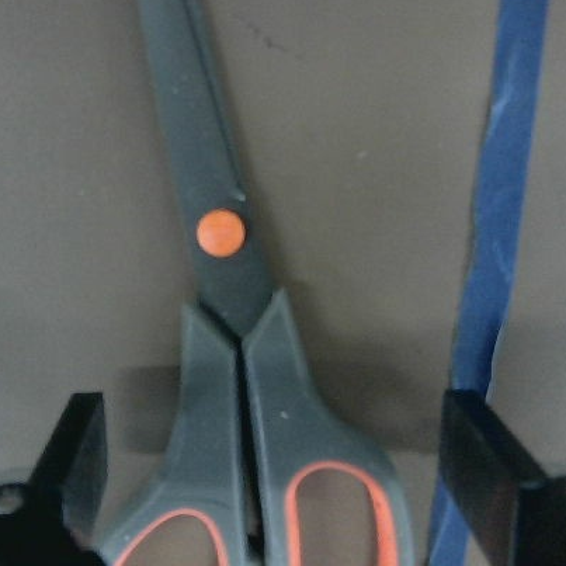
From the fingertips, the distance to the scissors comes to 2.6 cm.
